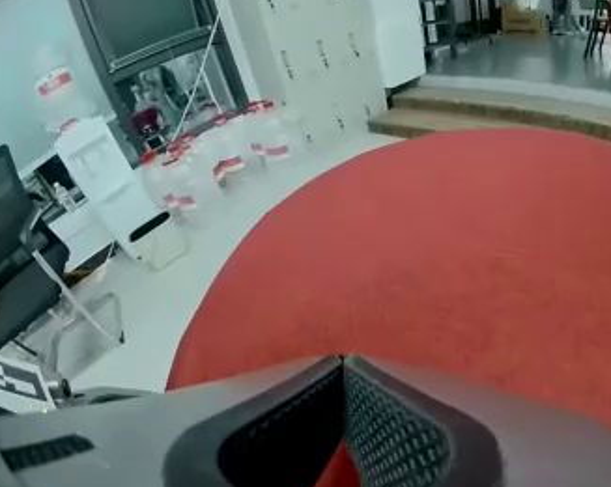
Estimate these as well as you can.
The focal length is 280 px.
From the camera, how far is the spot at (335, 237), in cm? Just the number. 23.3
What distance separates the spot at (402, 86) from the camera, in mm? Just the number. 2097
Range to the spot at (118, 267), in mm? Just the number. 1620
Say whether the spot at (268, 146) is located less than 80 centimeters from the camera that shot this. No
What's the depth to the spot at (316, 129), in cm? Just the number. 179.1
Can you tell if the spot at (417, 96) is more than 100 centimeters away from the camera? Yes
